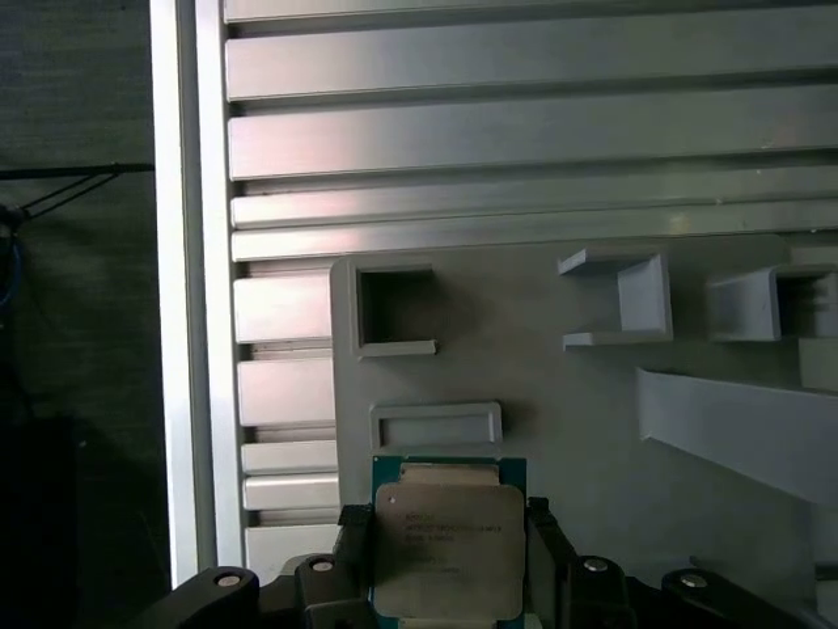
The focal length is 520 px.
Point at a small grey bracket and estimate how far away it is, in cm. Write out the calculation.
Location: (769, 304)
Edges: (772, 266), (772, 341)
Span in pixels = 341 - 266 = 75 px
True span: about 3.0 cm
Distance = focal length * true span / span in pixels = 520 * 3.0 / 75 = 20.8 cm
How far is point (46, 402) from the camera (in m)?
1.107
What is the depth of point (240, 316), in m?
0.253
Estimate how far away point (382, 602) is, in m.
0.145
